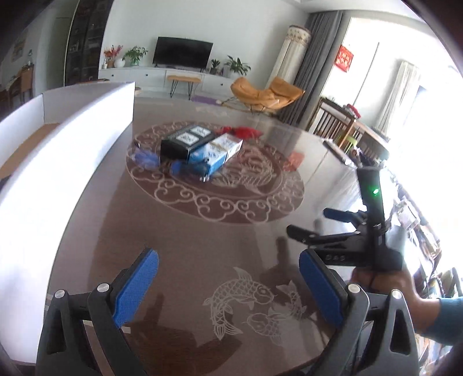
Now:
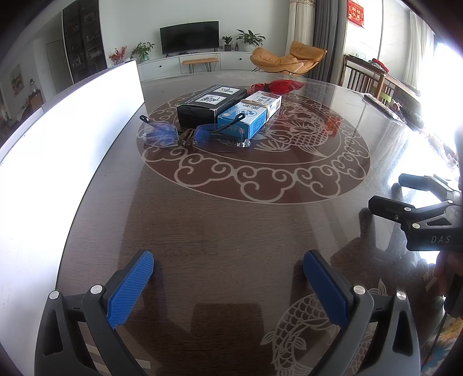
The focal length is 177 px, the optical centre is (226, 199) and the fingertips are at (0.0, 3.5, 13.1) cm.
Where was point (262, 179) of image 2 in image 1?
[212, 205]
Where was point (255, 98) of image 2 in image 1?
[220, 141]
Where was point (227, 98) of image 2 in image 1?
[200, 139]
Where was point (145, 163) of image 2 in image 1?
[133, 179]
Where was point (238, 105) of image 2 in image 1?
[207, 147]
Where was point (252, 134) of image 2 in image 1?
[212, 172]
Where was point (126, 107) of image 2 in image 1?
[118, 125]
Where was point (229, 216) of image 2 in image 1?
[188, 226]
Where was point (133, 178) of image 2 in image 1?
[121, 189]
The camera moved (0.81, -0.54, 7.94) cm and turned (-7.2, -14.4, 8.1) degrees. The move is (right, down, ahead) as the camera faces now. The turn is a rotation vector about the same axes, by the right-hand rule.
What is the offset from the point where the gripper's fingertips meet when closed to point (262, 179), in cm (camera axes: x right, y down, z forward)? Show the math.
In image 1: (212, 205)
Lens distortion: small
Corrected for the turn = (212, 205) rotated by (7.2, 14.4, -8.1) degrees = (256, 181)
Shift in x = 256 - 262 = -6 px, too small to triangulate
Depth ≈ 16.0 cm
Right of the camera = (x - centre x) × depth / focal length = (262 - 226) × 16.0 / 177 = 3.3 cm
Down from the camera = (y - centre y) × depth / focal length = (179 - 199) × 16.0 / 177 = -1.8 cm
Offset = (right, down, depth) - fingertips = (3.3, -1.8, 16.0) - (0.0, 3.5, 13.1) = (3.3, -5.3, 2.9) cm
Between the fingers? no
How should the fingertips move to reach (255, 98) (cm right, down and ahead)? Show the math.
In image 1: (220, 141)
Lens distortion: too large to triangulate
Depth ≈ 22.9 cm
Right of the camera ≈ 4.3 cm
Down from the camera ≈ -15.0 cm
Offset = (right, down, depth) - fingertips = (4.3, -15.0, 22.9) - (0.0, 3.5, 13.1) = (4.3, -18.5, 9.8) cm
Between the fingers? no
